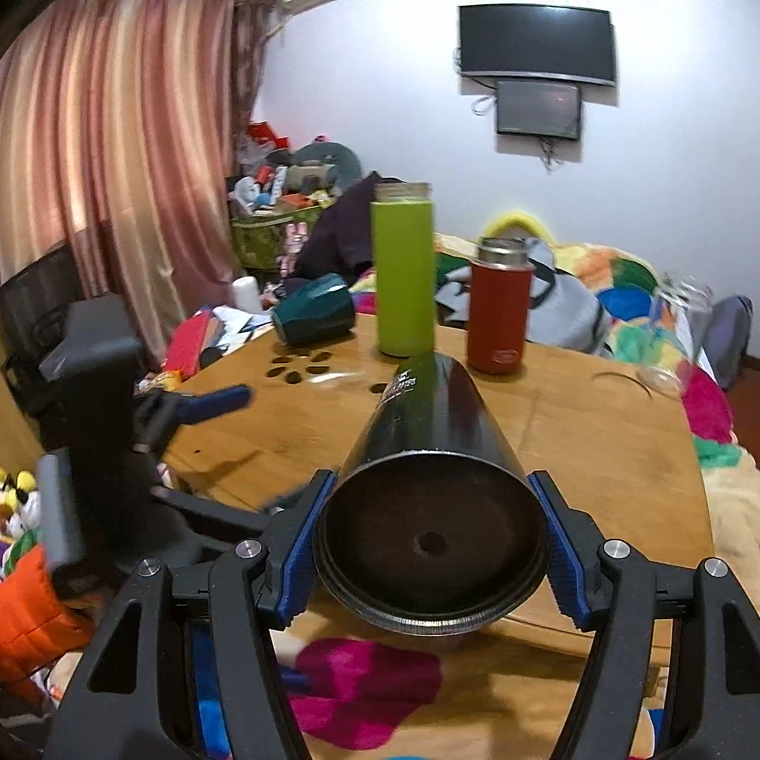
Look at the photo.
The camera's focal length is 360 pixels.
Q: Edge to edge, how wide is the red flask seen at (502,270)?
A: 0.055 meters
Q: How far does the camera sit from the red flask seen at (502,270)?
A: 0.300 meters
